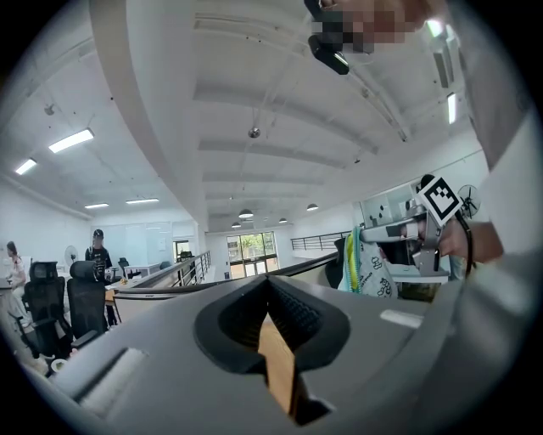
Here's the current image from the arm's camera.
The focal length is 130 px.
Q1. Is it more than 830 centimetres from the camera to point (165, 245)?
A1. no

Q2. How far does point (206, 111) lie from the point of view of this shot? Round it. Reply in plain English.
A2. Point (206, 111) lies at roughly 201 centimetres from the camera.

Q3. How much further away from here is point (182, 110) than the spot at (371, 266)? Round it. Reply in plain English.
A3. The offset in depth of point (182, 110) relative to the spot at (371, 266) is 109 centimetres.

Q4. Is the gap between the camera and point (156, 279) smaller than 200 centimetres?
A4. yes

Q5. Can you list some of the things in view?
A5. Black gripper fingers, office chairs, people, ceiling lights, a railing, a fan, a square marker

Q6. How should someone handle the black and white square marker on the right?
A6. Hold it by its edges or mount so the printed pattern stays clean and uncovered.

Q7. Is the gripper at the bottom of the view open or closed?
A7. Its black fingertips are together at the front, so it looks closed.

